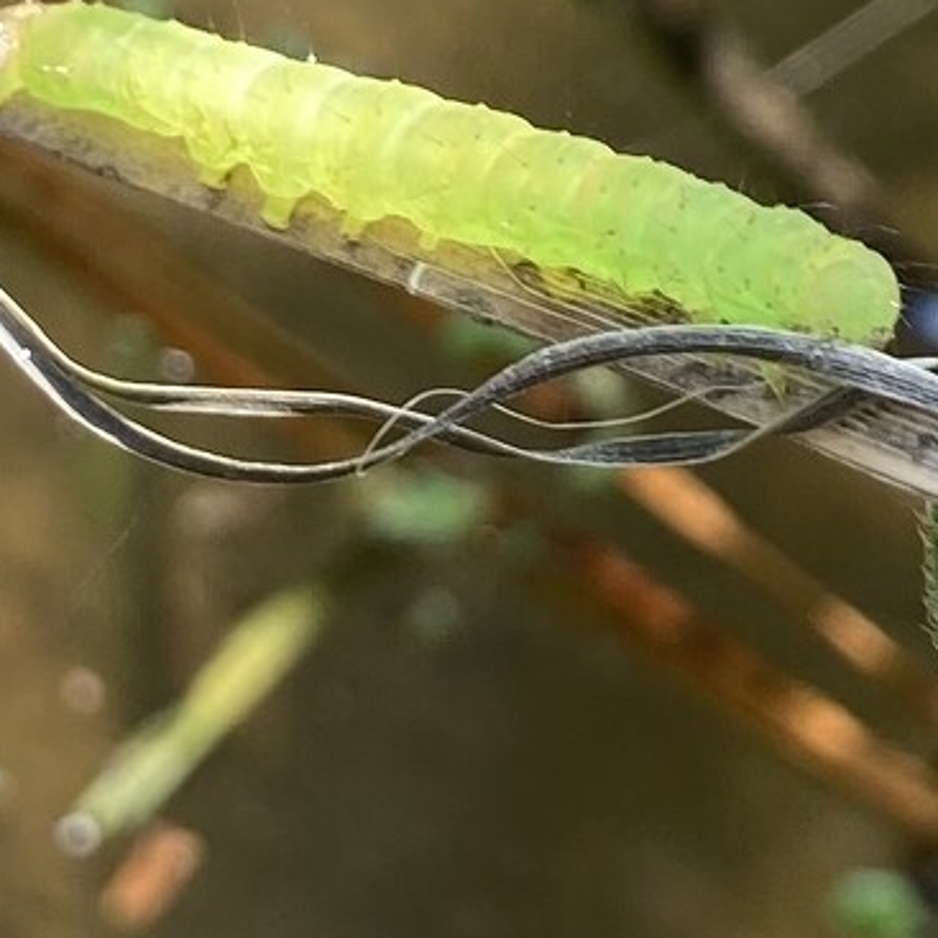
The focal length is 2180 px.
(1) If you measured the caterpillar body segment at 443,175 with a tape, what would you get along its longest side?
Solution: 29 mm
